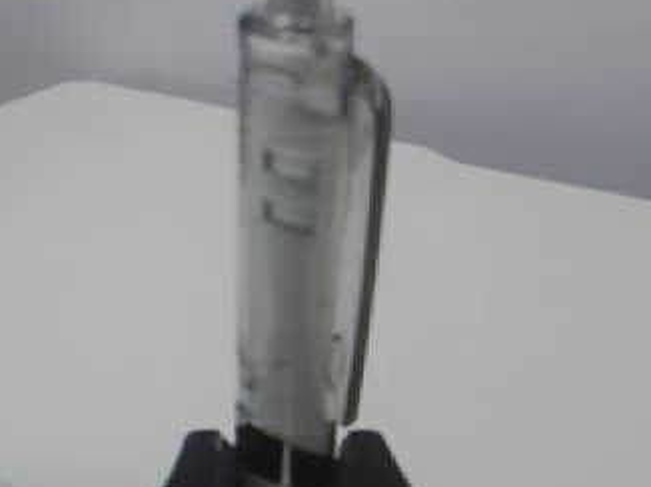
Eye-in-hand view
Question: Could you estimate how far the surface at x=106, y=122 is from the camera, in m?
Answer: Close to 0.927 m.

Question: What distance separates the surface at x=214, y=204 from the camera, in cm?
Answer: Depth: 75.5 cm.

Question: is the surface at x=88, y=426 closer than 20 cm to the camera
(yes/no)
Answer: no

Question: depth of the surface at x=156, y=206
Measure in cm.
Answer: 74.5 cm or so.

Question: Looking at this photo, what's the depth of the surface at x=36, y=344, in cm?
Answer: Close to 55.7 cm.

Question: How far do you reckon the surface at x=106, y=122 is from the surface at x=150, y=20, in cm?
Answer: About 15.5 cm, straight-line.

